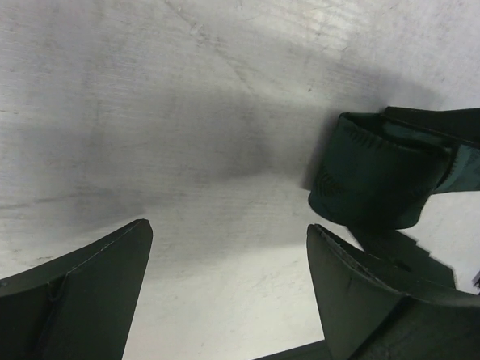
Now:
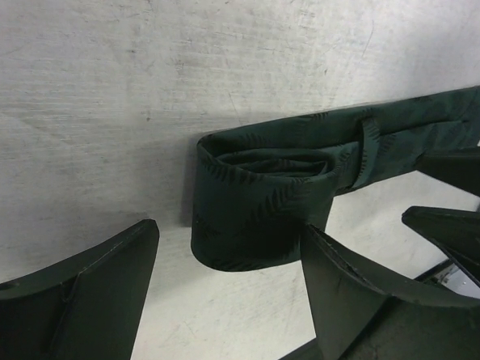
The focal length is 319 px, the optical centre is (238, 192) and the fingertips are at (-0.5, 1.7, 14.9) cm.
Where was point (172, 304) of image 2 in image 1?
[268, 255]
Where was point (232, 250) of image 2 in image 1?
[352, 206]
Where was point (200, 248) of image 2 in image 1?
[321, 202]
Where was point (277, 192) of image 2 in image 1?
[404, 162]
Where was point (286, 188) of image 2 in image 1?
[414, 161]
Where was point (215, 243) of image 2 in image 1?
[338, 198]
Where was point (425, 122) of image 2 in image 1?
out of view
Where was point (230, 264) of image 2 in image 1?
[346, 219]
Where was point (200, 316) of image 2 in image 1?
[282, 274]
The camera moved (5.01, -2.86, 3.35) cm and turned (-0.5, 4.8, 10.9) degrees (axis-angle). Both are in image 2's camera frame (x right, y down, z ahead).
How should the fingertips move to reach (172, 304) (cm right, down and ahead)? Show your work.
In image 1: (268, 255)
Lens distortion: small
Without the rotation = (268, 255) rotated by (0.5, -4.8, -10.9) degrees = (252, 248)
Parallax in x = 252 − 172 = 80 px
Pixels from centre = 252 − 238 = 14 px
Depth = (focal length × move right − pixels from centre × move ahead) ÷ parallax = (319 × 5.01 − 14 × 3.35) ÷ 80 = (1598.19 − 46.9) ÷ 80 = 1551.29 ÷ 80 = 19.4 cm
Right of the camera = (x − centre x) × depth ÷ focal length = (172 − 238) × 19.4 ÷ 319 = -4.0 cm
Down from the camera = (y − centre y) × depth ÷ focal length = (304 − 192) × 19.4 ÷ 319 = 6.8 cm
Offset = (right, down, depth) − fingertips = (-4.0, 6.8, 19.4) − (-0.5, 1.7, 14.9) = (-3.5, 5.1, 4.5) cm
Would closing now pinch that exact spot? no
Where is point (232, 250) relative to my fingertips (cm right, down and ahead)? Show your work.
In image 1: (352, 206)
Lens distortion: small
Without the rotation = (352, 206) rotated by (0.5, -4.8, -10.9) degrees = (323, 184)
Parallax in x = 323 − 232 = 91 px
Pixels from centre = 323 − 238 = 85 px
Depth = (focal length × move right − pixels from centre × move ahead) ÷ parallax = (319 × 5.01 − 85 × 3.35) ÷ 91 = (1598.19 − 284.75) ÷ 91 = 1313.44 ÷ 91 = 14.4 cm
Right of the camera = (x − centre x) × depth ÷ focal length = (232 − 238) × 14.4 ÷ 319 = -0.3 cm
Down from the camera = (y − centre y) × depth ÷ focal length = (250 − 192) × 14.4 ÷ 319 = 2.6 cm
Offset = (right, down, depth) − fingertips = (-0.3, 2.6, 14.4) − (-0.5, 1.7, 14.9) = (0.2, 0.9, -0.5) cm
Would closing now pinch that exact spot? yes
